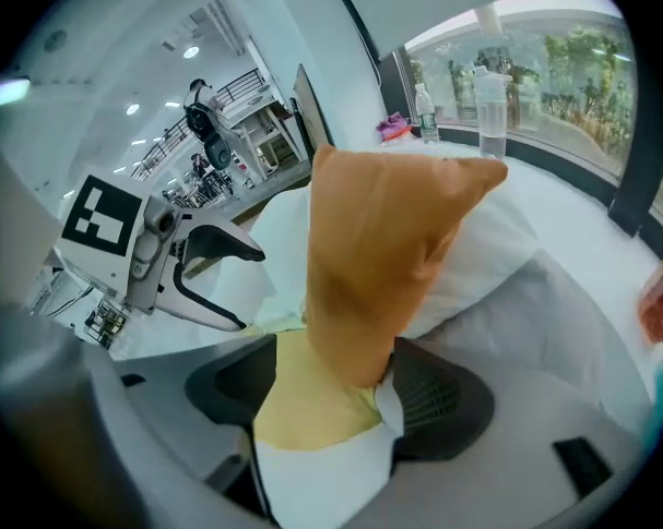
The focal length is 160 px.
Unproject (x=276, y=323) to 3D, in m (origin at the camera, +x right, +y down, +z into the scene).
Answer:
(-0.147, 0.159, 0.420)

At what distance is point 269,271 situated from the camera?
505 millimetres

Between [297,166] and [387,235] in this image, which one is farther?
[297,166]

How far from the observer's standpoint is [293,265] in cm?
46.7

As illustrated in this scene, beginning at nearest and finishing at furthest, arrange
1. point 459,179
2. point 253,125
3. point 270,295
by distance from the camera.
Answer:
point 459,179 → point 270,295 → point 253,125

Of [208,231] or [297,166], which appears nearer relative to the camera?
[208,231]

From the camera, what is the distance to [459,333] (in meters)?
0.175

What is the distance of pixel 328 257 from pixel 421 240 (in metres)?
0.072

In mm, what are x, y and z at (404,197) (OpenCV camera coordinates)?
(50, -45, 101)

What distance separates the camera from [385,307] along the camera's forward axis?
12.1cm

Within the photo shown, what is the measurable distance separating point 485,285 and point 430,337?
4.23 inches

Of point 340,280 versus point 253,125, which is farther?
point 253,125

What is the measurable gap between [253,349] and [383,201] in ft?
0.397

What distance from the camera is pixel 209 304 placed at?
14.2 centimetres

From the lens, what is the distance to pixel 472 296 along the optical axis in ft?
0.550

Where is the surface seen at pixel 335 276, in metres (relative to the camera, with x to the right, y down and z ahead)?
(0.004, 0.010, 0.134)

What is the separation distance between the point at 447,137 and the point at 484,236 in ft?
1.958

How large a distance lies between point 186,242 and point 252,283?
396mm

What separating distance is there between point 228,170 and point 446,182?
8.309 ft

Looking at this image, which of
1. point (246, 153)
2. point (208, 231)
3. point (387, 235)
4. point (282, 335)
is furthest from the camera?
point (246, 153)

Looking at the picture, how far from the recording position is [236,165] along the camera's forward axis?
179.3 centimetres

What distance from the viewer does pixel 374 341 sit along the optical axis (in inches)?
5.49

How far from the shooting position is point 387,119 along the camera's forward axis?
62.3cm
